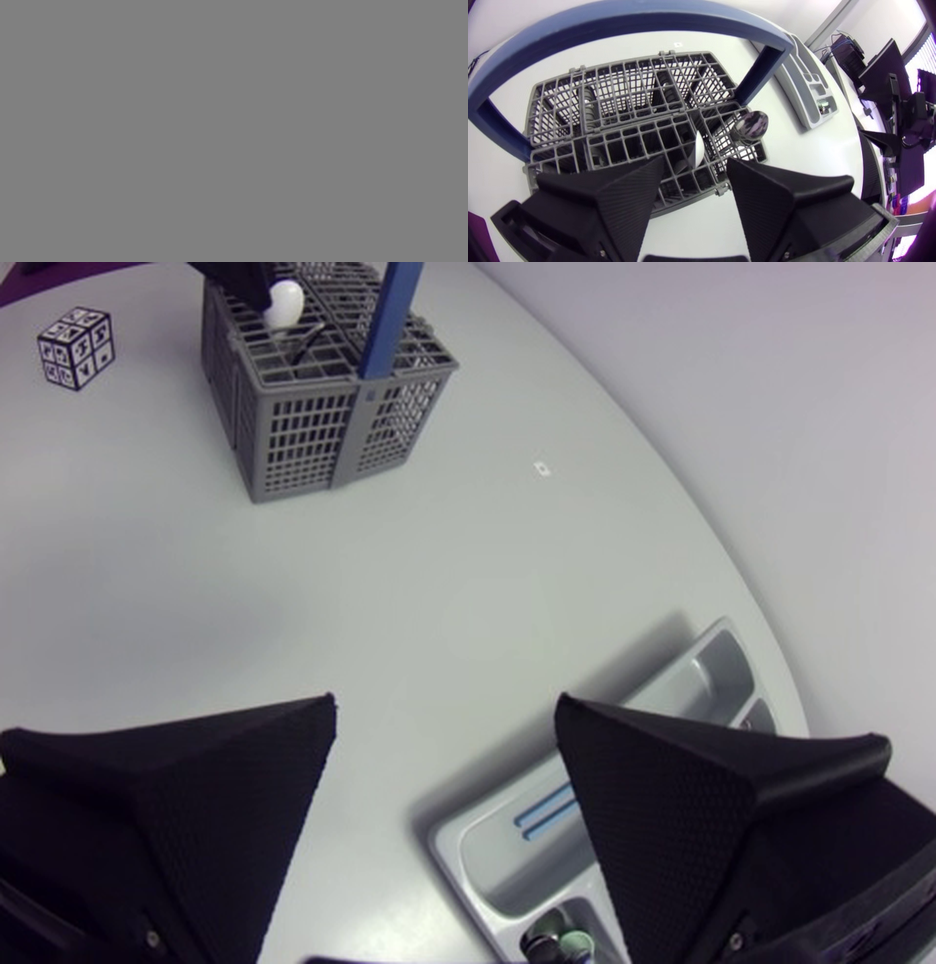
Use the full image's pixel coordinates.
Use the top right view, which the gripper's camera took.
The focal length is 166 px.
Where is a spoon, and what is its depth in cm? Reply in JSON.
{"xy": [750, 125], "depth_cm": 13.7}
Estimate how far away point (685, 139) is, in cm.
14.2
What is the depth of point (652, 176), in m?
0.088
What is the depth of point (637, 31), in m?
0.049
